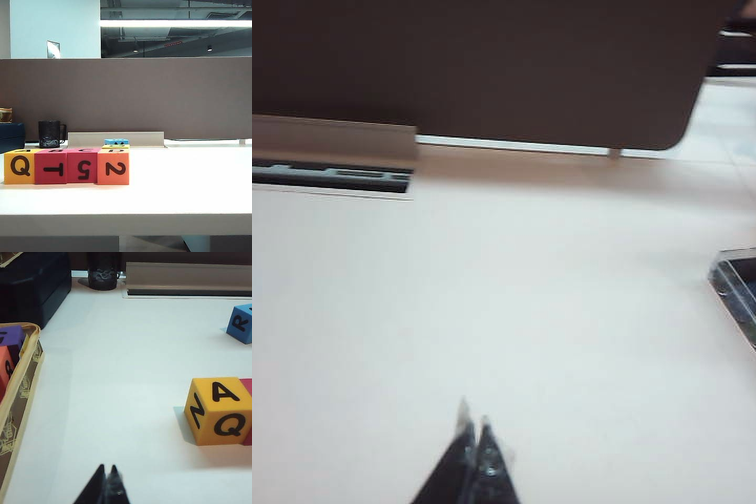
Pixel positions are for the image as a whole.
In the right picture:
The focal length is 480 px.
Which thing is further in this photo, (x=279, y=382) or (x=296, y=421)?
(x=279, y=382)

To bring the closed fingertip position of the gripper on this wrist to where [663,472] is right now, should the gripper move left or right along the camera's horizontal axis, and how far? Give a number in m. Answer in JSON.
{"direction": "right", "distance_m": 0.140}

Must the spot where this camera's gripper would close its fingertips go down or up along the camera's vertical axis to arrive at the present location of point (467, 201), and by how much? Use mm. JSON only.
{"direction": "up", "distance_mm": 110}

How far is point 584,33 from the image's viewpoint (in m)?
0.637

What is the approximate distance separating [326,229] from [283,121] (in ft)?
0.721

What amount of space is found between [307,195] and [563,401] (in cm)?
45.5

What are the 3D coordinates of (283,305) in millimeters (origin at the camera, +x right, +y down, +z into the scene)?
(-238, 57, 527)

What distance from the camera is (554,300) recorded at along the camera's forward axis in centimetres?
54.7

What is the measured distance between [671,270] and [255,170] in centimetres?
60.4

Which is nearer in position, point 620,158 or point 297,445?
point 297,445

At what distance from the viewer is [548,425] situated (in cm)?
43.2

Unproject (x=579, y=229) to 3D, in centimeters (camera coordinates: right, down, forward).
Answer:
(10.4, -3.1, 64.9)

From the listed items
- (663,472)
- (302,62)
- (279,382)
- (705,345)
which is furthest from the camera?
(302,62)

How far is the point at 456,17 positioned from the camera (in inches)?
24.91

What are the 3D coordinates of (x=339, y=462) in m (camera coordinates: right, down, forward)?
(-0.135, 0.174, 0.401)

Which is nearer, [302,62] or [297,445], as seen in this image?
[297,445]

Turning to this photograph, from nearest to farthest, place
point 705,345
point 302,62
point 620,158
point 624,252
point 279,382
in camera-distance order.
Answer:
1. point 279,382
2. point 705,345
3. point 624,252
4. point 302,62
5. point 620,158

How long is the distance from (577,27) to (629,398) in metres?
0.472

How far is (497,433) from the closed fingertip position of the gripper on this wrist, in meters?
0.351

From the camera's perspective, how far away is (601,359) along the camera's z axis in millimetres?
489

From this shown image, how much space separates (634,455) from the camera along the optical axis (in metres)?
0.414

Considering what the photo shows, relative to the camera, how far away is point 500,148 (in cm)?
79.9

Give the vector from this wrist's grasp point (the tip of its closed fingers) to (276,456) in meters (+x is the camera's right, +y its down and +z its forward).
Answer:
(-0.182, 0.132, 0.308)

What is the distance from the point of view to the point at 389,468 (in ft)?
1.311

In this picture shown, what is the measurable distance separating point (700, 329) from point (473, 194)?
1.168 ft

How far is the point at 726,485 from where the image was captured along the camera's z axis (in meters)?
0.397

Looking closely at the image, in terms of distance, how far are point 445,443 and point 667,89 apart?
56.4cm
